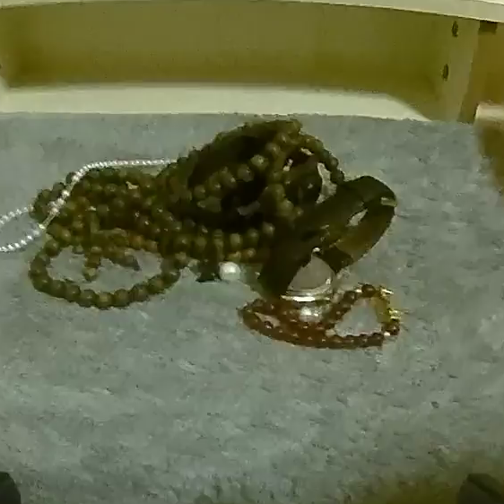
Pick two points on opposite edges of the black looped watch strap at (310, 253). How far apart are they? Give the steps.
True size ≈ 7.2 cm
Edge pixels: (266, 290), (390, 189)
Apparent size = √((390 − 266)² + (290 − 189)²) = 160 px
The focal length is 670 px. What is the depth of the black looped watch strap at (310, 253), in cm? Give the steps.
Distance = focal length × true size / apparent size = 670 × 7.2 / 160 = 30.1 cm
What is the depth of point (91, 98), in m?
0.432
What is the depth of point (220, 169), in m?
0.324
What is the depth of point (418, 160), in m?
0.380
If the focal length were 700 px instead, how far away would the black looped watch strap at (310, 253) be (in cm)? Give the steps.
Distance = focal length × true size / apparent size = 700 × 7.2 / 160 = 31.5 cm
